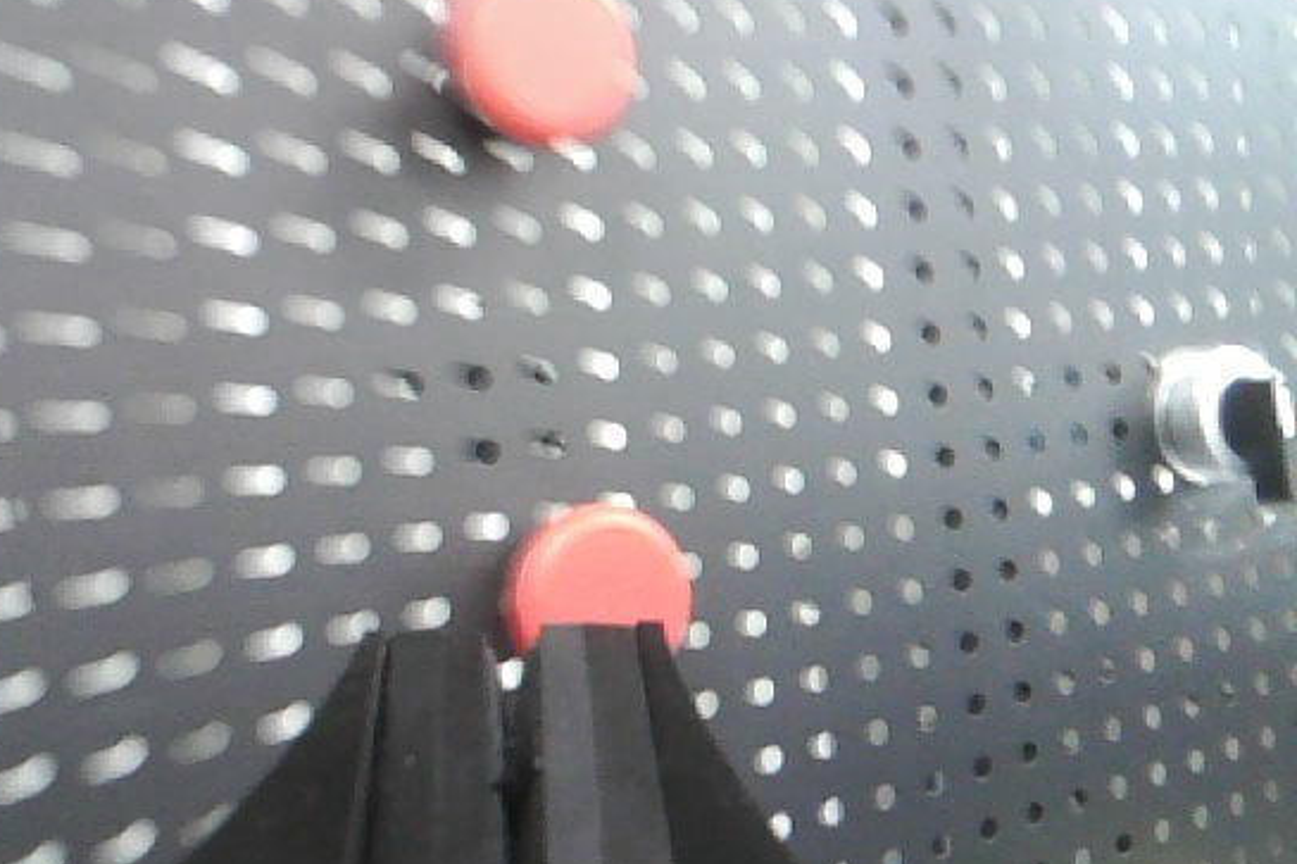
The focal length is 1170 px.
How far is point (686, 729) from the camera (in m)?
0.093
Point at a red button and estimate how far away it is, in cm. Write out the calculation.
Location: (539, 36)
Edges: (443, 42), (634, 42)
Size in pixels = 634 - 443 = 191 px
Real size ≈ 3.9 cm
Distance = focal length * real size / size in pixels = 1170 * 3.9 / 191 = 23.9 cm
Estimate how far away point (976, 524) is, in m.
0.306
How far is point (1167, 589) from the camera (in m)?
0.337
